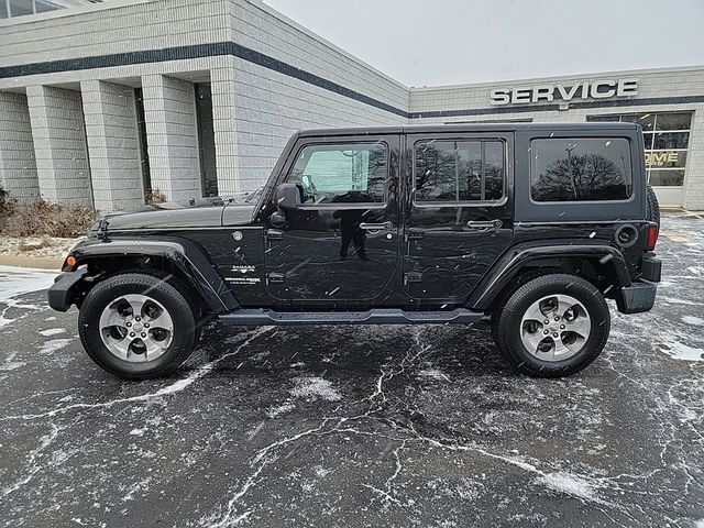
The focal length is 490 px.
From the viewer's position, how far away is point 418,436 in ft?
10.1

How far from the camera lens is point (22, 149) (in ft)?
40.3

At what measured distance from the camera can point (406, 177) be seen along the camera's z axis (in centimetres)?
380

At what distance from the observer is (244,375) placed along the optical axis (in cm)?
400

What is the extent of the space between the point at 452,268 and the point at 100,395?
2.86m

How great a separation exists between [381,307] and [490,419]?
3.97ft

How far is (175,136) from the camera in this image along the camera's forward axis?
10.6 m

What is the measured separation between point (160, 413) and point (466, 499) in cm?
213

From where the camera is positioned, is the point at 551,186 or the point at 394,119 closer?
the point at 551,186

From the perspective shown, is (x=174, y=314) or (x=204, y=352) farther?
(x=204, y=352)

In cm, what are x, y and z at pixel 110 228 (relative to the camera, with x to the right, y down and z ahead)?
(-195, -29, 393)

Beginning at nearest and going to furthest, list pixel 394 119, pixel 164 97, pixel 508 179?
1. pixel 508 179
2. pixel 164 97
3. pixel 394 119

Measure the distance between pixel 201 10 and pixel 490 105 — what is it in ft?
46.3

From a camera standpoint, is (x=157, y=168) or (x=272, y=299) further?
(x=157, y=168)

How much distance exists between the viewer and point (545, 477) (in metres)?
2.67

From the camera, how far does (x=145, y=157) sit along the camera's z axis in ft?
38.9

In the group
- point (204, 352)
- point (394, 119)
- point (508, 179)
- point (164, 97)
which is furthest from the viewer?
point (394, 119)

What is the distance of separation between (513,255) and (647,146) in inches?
737

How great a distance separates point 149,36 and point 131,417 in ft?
30.5

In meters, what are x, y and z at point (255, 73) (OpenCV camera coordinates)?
(-2.04, -4.05, 10.34)

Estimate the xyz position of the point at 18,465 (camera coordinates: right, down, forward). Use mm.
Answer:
(-1907, 1153, 2783)

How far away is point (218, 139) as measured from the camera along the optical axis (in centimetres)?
987

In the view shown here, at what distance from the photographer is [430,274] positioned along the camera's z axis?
390cm
